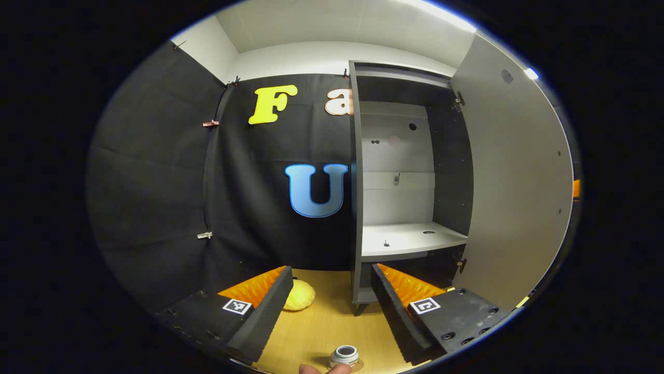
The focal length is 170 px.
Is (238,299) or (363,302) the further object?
(363,302)

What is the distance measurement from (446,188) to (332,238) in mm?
604

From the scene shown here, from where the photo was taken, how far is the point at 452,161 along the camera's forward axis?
47.1 centimetres

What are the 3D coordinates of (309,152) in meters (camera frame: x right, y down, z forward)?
(-0.108, -0.211, 0.820)

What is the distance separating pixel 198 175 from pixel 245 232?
453mm

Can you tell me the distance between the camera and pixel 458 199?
0.437 m

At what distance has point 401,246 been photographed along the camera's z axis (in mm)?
392

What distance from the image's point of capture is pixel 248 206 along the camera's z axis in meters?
0.811

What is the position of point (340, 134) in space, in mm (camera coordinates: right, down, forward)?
(49, -322, 826)

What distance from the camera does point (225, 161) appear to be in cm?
79.1

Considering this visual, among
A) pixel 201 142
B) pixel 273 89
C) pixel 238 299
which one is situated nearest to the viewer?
pixel 238 299

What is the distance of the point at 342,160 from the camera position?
822 mm

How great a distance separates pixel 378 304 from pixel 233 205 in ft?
2.946

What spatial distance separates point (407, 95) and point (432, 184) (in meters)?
0.436

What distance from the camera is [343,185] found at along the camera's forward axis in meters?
0.815

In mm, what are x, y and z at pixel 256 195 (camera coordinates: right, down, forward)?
(-392, 36, 809)

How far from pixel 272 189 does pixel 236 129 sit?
0.466 metres

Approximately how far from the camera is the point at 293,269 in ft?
2.665

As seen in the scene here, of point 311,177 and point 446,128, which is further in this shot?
point 311,177

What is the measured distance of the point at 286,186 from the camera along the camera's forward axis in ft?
2.673

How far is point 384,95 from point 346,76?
20.90 inches

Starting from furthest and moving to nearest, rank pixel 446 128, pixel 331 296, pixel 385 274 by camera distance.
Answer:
pixel 331 296, pixel 446 128, pixel 385 274

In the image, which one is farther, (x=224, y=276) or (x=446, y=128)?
(x=224, y=276)
